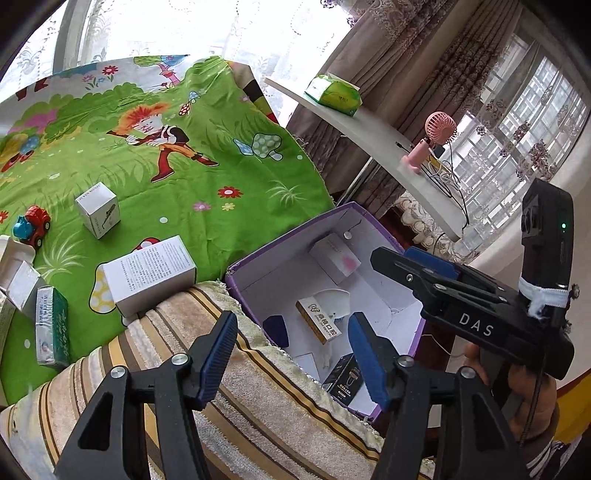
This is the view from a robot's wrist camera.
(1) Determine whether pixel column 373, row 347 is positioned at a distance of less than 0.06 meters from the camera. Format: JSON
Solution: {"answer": false}
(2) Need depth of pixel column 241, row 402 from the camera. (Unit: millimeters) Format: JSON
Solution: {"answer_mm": 109}
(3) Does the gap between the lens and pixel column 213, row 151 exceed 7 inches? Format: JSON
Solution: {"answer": true}
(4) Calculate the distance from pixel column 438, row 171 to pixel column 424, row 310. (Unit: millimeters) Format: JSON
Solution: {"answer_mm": 850}
